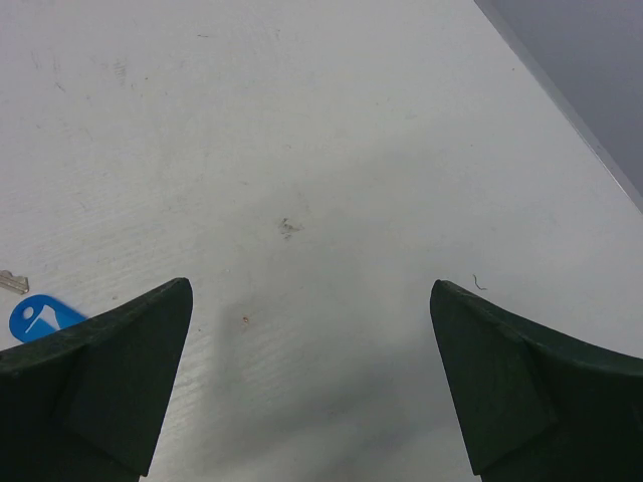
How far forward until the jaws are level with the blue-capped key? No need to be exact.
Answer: Roughly 1 cm.
